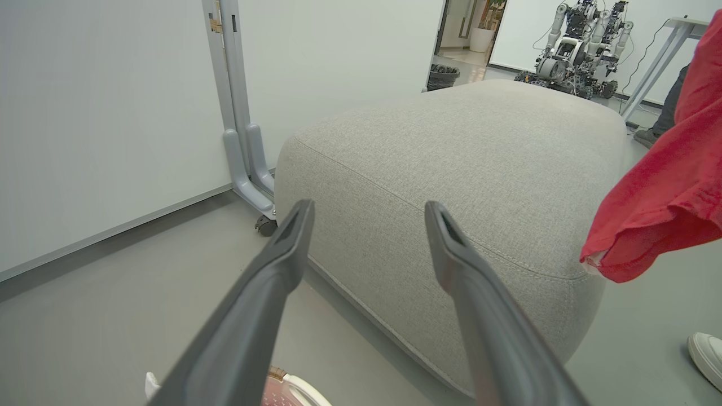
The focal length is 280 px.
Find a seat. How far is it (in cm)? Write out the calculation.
Pixel: (462, 147)
Endpoints: (372, 106), (596, 311)
Size in pixels = √((596 − 372)² + (311 − 106)²) = 304 px
Physical size ≈ 48.9 cm
Distance from the camera = focal length × physical size / size in pixels = 280 × 48.9 / 304 = 45.0 cm
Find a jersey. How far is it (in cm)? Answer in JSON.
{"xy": [665, 192], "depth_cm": 21.2}
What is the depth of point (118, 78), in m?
0.499
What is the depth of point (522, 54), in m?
3.284
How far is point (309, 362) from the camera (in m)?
0.489
